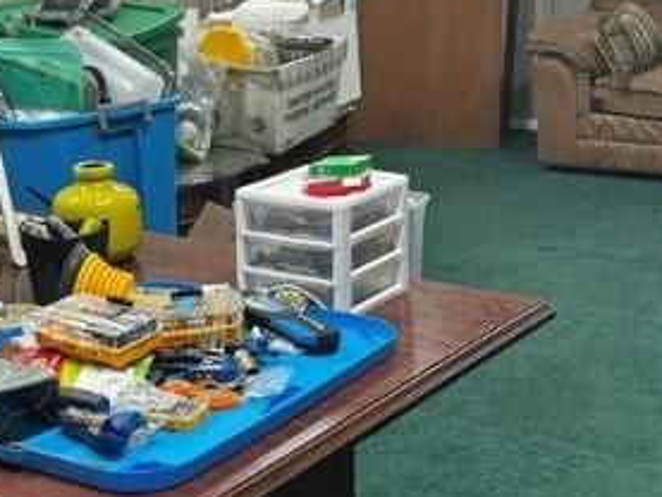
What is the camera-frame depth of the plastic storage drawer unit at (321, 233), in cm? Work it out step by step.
Edge pixels: (234, 240), (409, 240)
Real size parallel to the image plane ≈ 22.9 cm
Size in pixels = 409 - 234 = 175 px
Focal length ≈ 1270 px
Depth = focal length × real size / size in pixels = 1270 × 22.9 / 175 = 166.2 cm
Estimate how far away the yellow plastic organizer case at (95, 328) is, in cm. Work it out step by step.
Edge pixels: (31, 319), (159, 342)
Real size parallel to the image plane ≈ 14.7 cm
Size in pixels = √((159 - 31)² + (342 - 319)²) = 130 px
Depth = focal length × real size / size in pixels = 1270 × 14.7 / 130 = 143.6 cm
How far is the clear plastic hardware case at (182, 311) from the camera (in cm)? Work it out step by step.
Edge pixels: (133, 303), (243, 303)
Real size parallel to the image plane ≈ 12.8 cm
Size in pixels = 243 - 133 = 110 px
Depth = focal length × real size / size in pixels = 1270 × 12.8 / 110 = 147.8 cm
